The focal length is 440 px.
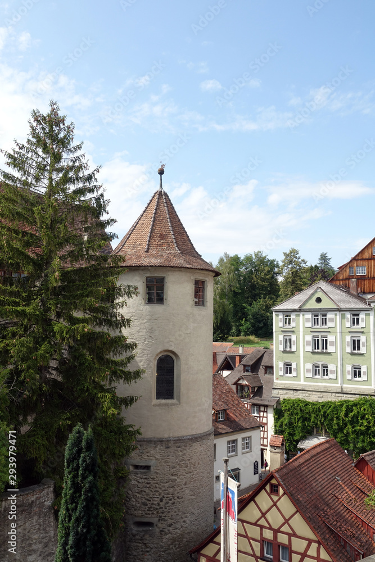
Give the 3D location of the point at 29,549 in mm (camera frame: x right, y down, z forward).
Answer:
(-3759, 6400, 10562)

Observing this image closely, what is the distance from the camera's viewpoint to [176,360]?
634 inches

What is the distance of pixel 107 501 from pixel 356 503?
8.54 m

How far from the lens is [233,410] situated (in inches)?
1099

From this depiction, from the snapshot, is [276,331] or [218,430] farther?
[276,331]

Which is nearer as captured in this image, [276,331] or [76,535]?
[76,535]

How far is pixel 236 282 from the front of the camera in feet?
250

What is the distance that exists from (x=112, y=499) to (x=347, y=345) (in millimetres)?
24931

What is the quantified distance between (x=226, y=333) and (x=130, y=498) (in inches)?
2217

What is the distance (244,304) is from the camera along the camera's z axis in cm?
7569

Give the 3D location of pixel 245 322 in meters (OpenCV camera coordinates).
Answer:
(9.62, 6.80, 73.06)

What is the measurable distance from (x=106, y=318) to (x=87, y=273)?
1403 mm

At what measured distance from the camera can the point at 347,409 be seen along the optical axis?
31.8 metres

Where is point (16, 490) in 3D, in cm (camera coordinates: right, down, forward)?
(-403, 495, 1047)

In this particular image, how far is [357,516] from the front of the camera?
14.2m

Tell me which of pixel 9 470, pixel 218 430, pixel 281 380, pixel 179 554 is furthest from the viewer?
pixel 281 380

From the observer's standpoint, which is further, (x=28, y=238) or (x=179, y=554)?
(x=179, y=554)

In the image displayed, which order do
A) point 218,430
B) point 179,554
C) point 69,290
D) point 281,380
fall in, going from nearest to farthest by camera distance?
point 69,290, point 179,554, point 218,430, point 281,380

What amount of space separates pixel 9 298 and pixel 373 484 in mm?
14495

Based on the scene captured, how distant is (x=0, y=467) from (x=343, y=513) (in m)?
10.5

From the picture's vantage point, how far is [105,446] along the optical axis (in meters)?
11.9

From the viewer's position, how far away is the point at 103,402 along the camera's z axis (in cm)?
1145

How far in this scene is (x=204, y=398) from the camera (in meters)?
16.6
